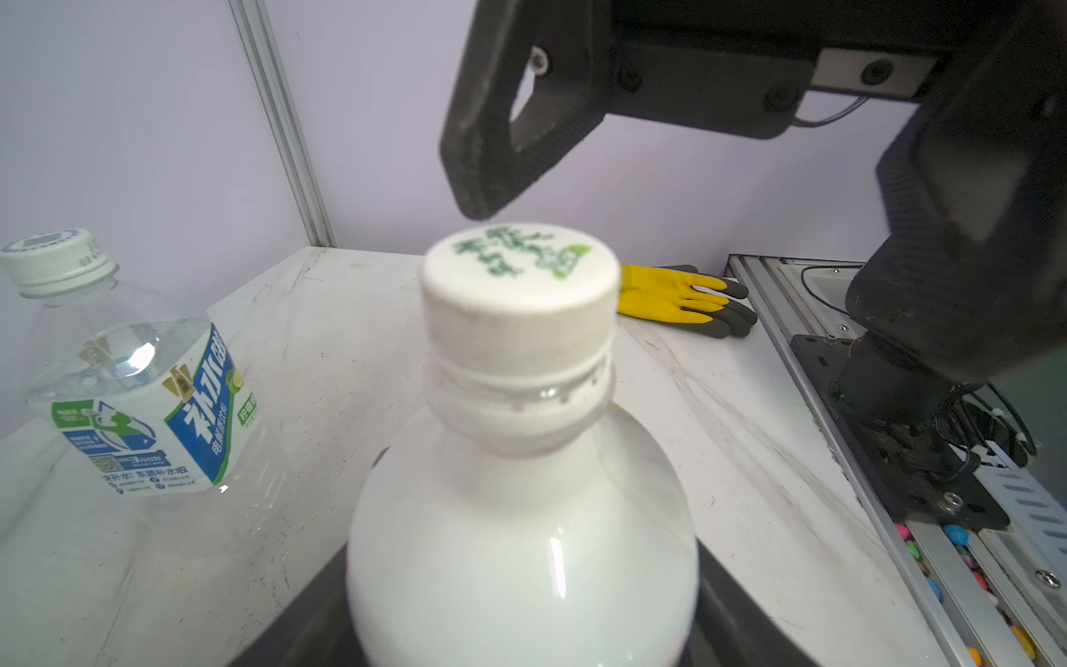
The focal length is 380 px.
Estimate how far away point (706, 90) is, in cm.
10.2
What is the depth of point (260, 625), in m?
0.220
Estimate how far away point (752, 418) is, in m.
0.340
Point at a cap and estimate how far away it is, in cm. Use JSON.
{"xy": [520, 285], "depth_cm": 4.9}
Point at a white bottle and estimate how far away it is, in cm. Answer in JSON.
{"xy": [524, 543], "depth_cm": 6.1}
